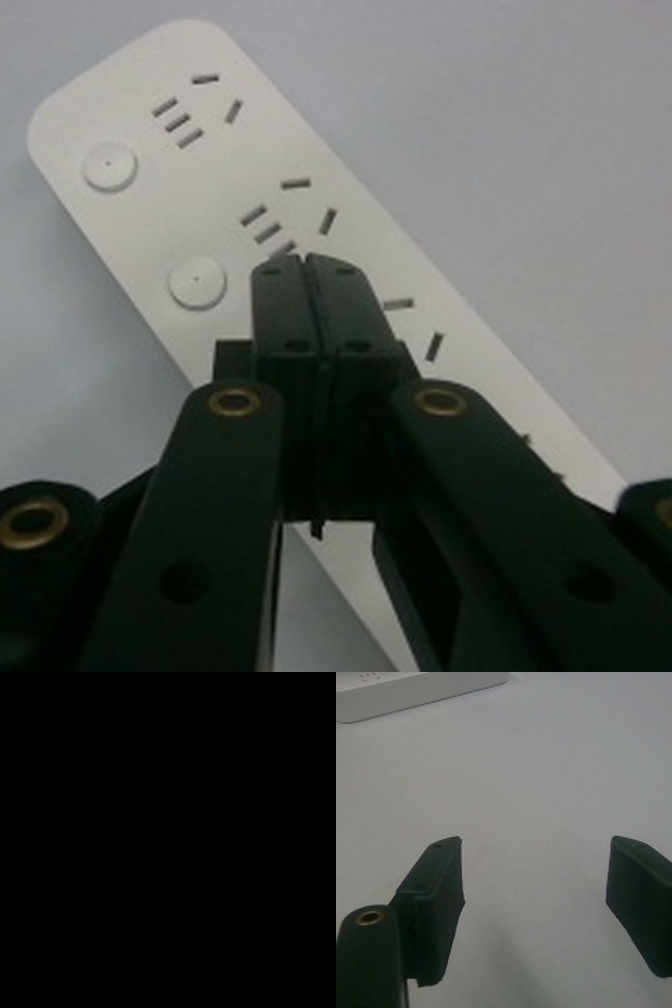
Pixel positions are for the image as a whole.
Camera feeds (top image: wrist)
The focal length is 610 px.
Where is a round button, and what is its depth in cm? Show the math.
Pixel: (194, 281)
Endpoints: (175, 296), (222, 271)
Size in the image = sqrt((222 - 175)^2 + (296 - 271)^2) = 53 px
Physical size ≈ 1.3 cm
Distance from the camera = focal length * physical size / size in the image = 610 * 1.3 / 53 = 15.0 cm
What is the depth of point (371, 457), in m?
0.086
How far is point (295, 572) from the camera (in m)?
0.165
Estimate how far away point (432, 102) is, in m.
0.203
